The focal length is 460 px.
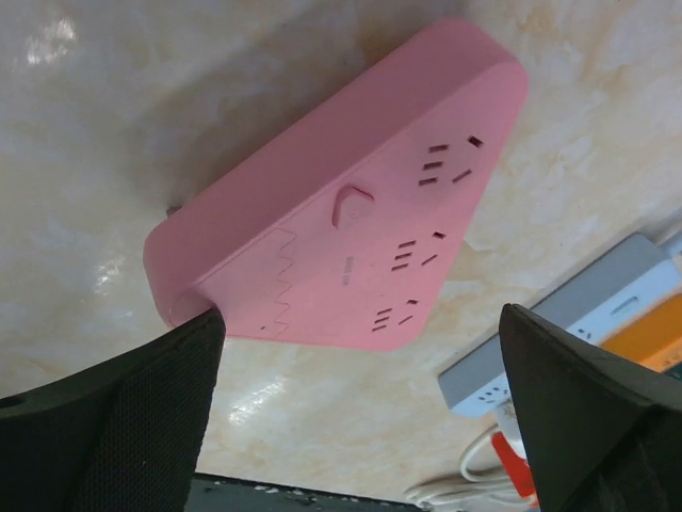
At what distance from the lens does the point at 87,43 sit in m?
0.131

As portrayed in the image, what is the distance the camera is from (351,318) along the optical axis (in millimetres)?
190

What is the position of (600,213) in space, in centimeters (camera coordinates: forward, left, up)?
(25.4, -14.8, 2.4)

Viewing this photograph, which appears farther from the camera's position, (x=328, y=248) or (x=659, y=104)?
(x=659, y=104)

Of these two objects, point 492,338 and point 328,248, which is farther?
point 492,338

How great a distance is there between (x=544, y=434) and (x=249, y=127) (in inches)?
5.16

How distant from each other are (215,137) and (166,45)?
0.108 feet

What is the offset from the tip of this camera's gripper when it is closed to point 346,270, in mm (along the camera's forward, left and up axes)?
(15, 5, 14)

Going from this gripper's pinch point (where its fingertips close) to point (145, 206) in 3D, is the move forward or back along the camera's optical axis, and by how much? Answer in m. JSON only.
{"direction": "forward", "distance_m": 0.024}

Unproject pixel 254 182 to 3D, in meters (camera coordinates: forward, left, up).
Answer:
(0.141, 0.026, 0.022)

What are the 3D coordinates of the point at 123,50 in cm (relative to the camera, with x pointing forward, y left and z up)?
(13.5, 6.3, 5.9)

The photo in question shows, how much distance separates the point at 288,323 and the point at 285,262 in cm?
3.4

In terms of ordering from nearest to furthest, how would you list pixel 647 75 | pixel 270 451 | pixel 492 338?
1. pixel 647 75
2. pixel 492 338
3. pixel 270 451

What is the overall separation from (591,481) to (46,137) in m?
0.173

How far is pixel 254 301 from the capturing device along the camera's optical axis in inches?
6.04

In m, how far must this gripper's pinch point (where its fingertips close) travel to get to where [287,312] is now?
0.032

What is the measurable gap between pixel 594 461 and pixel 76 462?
0.302 ft

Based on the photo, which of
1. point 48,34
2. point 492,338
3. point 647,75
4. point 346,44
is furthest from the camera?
point 492,338

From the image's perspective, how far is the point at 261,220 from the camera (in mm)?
135

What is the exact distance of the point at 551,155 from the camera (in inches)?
8.30

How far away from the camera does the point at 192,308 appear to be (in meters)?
0.143

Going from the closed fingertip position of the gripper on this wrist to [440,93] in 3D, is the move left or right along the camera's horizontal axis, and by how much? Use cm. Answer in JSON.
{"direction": "right", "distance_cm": 2.1}

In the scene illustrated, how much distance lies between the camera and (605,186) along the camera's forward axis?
9.39 inches

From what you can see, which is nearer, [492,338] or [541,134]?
[541,134]

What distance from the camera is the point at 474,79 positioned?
0.417 feet

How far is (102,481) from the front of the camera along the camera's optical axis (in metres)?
0.081

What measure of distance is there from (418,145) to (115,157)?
10.0 centimetres
